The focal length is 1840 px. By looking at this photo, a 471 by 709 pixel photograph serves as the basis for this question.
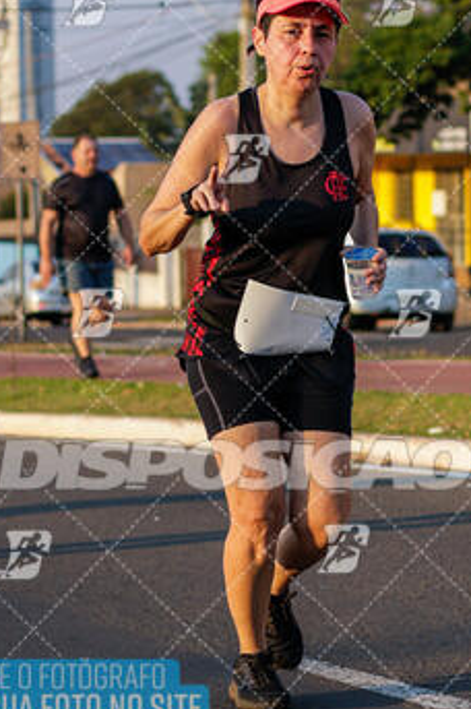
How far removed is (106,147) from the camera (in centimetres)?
6862

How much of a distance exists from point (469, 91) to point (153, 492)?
82.8 feet

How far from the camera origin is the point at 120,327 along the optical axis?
31.1 m

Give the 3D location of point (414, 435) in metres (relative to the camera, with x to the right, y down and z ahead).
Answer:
(1.13, 0.51, 11.59)

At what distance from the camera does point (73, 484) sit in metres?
10.3

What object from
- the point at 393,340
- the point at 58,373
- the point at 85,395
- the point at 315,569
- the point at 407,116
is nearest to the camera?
the point at 315,569

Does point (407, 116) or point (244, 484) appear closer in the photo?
point (244, 484)

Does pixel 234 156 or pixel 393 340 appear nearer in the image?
pixel 234 156

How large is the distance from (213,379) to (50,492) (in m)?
4.80

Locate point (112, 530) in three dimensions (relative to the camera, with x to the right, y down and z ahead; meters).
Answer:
(-0.59, 0.84, 8.77)

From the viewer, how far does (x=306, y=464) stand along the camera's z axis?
545 centimetres

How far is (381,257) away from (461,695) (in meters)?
1.34

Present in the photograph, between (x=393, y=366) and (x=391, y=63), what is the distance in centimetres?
1744

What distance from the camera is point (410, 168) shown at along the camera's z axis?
4796cm

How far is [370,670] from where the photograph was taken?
5.86 m

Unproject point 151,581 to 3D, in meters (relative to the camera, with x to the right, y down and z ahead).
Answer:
(-0.34, 0.92, 7.42)

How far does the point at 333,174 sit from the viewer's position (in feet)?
17.6

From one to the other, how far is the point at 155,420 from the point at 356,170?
7.24 meters

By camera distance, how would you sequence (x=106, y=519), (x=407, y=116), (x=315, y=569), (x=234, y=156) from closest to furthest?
(x=234, y=156)
(x=315, y=569)
(x=106, y=519)
(x=407, y=116)

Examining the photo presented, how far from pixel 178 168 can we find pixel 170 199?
3.7 inches

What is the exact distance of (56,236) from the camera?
1432cm

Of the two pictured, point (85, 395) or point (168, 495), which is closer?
point (168, 495)

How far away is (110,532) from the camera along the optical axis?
871 cm
